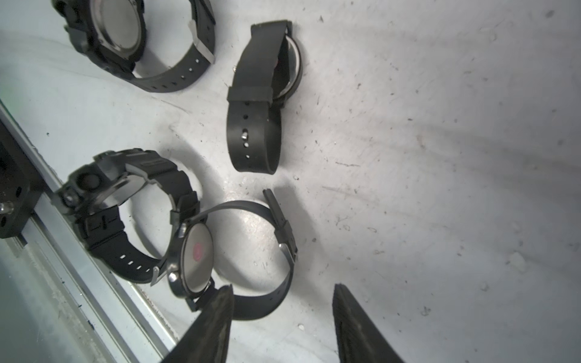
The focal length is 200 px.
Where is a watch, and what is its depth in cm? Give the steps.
Pixel: (269, 68)
Edges: (241, 171), (282, 20)
Apparent span = sqrt((282 - 241)**2 + (171 - 20)**2) = 156 px
True span ~ 8.4 cm
Depth = focal length * true span / apparent span = 200 * 8.4 / 156 = 10.8 cm
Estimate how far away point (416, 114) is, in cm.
10.7
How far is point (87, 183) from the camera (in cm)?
10.5
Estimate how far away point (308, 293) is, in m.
0.123
